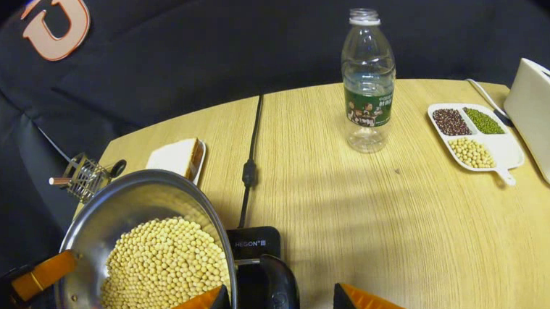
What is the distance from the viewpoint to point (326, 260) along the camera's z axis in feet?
0.81

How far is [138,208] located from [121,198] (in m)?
0.03

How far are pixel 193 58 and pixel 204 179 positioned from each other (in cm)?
32.4

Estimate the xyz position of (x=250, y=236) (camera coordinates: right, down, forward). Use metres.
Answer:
(-0.027, 0.102, 0.238)

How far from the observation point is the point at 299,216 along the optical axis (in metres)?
0.30

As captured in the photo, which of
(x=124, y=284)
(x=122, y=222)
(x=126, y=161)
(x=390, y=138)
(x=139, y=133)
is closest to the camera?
(x=124, y=284)

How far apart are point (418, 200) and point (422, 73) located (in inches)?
16.53

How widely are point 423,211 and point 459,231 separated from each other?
2.46 inches

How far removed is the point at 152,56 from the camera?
1.477 ft

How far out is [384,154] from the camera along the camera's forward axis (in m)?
0.33

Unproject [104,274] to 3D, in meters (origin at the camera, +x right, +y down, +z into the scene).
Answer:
(-0.234, 0.170, 0.209)

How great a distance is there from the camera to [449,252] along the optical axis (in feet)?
0.66

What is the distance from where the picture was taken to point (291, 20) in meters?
0.41

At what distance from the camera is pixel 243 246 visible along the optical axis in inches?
9.01

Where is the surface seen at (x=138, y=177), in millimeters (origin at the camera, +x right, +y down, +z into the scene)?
(-151, 23, 226)

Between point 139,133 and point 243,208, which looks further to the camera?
point 139,133

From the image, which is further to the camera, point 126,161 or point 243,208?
point 126,161

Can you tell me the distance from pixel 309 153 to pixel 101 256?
361mm

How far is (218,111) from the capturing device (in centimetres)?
51.9

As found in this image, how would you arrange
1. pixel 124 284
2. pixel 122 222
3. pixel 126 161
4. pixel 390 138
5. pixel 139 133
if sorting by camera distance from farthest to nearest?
pixel 139 133 > pixel 126 161 > pixel 390 138 > pixel 122 222 > pixel 124 284

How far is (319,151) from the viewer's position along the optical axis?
14.50 inches

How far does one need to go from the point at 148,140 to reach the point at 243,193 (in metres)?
0.34

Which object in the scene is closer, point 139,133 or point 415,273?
point 415,273
